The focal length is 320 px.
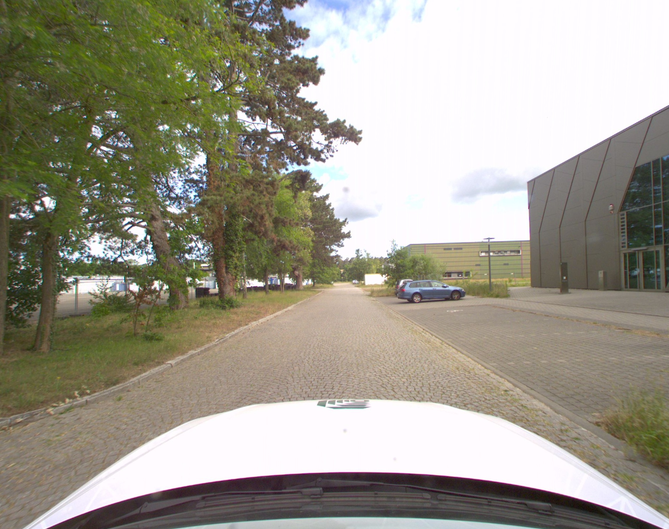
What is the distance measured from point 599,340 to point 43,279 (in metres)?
13.3

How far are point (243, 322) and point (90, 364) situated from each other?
243 inches

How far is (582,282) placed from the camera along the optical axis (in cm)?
2331

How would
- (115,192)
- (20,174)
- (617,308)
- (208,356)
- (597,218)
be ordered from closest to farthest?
(20,174)
(115,192)
(208,356)
(617,308)
(597,218)

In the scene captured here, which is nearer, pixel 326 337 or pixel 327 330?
pixel 326 337

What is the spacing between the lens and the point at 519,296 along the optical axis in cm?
2089

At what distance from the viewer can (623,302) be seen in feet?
45.8

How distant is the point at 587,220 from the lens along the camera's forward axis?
22.8m

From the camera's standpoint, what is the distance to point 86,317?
13.4 metres

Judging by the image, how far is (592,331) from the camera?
8388mm

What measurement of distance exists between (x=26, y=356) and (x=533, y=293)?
26.2 meters

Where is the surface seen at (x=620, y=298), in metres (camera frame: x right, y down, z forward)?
(14.15, 1.66, 15.49)

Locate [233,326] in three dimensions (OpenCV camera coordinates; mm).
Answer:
(-3393, 2089, 10702)

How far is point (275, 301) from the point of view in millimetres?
19815

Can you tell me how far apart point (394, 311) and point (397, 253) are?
16.1 m

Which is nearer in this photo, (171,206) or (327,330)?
(171,206)

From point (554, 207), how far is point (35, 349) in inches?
1267

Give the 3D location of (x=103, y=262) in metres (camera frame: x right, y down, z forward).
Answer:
(-13.19, -0.10, 18.46)

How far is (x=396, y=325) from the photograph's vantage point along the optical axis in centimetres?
1094

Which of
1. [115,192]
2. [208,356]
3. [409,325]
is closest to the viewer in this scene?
[115,192]

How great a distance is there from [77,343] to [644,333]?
46.5ft

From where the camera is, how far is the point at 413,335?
29.6 ft
